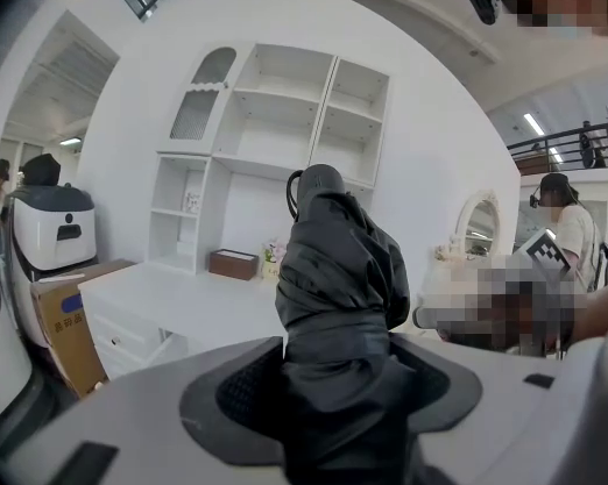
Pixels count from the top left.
Prompt: Give the depth of the spot at [246, 296] relative to the camera. (Unit: cm) Reply in plain English.
Response: The camera is 63.4 cm from the spot at [246, 296].

Prompt: Give me the direct distance from the umbrella seen at [339, 283] to the spot at [188, 227]. (Unit: cm) Reply in plain English.
Response: Just about 108.4 cm.

Prompt: Which has the larger distance to the camera, the spot at [188, 227] or the umbrella seen at [339, 283]? Reply in plain English.
Response: Looks like the spot at [188, 227].

Prompt: Can you tell how far the spot at [295, 351] is from the camera in cm? Reply in plain English.
Response: Somewhere near 8.9 cm.

Prompt: Length of the straight line joining the spot at [445, 122] and the spot at [295, 351] in cm? Reply in plain English.
Response: Around 153.9 cm, point to point.

